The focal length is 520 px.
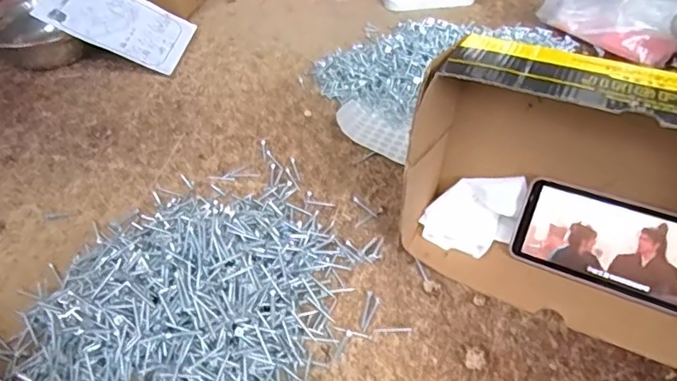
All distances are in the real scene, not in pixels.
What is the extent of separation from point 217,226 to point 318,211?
12.2 cm

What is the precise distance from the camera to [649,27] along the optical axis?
0.75 meters

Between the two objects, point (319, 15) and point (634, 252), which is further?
point (319, 15)

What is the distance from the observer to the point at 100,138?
62.9 cm

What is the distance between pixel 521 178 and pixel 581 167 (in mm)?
48

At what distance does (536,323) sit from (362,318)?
142mm

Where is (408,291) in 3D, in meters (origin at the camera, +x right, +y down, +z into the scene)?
(0.060, 0.090, 0.488)

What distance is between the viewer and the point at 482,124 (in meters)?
0.50

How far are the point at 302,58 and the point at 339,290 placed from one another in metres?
0.41

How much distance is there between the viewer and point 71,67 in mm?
763

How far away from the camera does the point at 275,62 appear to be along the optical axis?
772 mm

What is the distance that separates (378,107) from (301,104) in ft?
0.33

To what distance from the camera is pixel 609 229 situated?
18.97 inches

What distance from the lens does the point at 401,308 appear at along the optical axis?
0.47 metres

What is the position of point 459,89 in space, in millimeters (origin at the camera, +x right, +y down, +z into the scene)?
(104, -91, 480)

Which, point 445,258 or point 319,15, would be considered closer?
point 445,258

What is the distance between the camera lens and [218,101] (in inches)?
27.29

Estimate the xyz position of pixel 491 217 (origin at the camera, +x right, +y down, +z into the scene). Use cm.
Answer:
(14.2, 2.4, 52.9)

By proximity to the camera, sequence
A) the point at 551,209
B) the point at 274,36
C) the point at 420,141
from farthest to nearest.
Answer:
the point at 274,36 → the point at 551,209 → the point at 420,141

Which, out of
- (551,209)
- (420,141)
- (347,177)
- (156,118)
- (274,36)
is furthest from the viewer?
(274,36)

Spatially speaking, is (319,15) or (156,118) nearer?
(156,118)

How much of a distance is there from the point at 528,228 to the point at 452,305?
0.326 ft

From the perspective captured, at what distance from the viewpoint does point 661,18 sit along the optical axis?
750 mm
